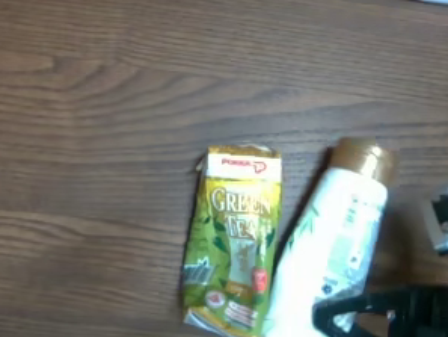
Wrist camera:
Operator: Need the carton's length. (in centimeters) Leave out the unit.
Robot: 13.2
